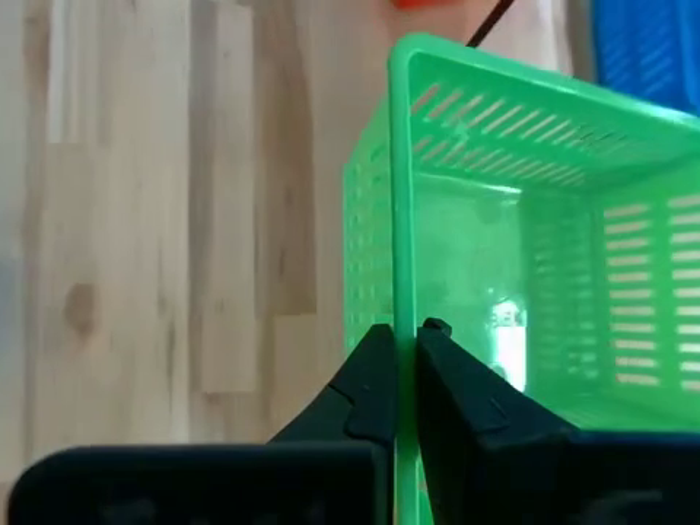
Operator: Which of the point at 67,187 and the green basket located at 566,277 is at the greater distance from the camera?
Robot: the point at 67,187
Operator: Need to know the nearer one: the point at 8,226 or the point at 673,387.
Robot: the point at 673,387
Operator: Is it the point at 161,83 or the point at 654,366 that's closer to the camera?
Robot: the point at 654,366
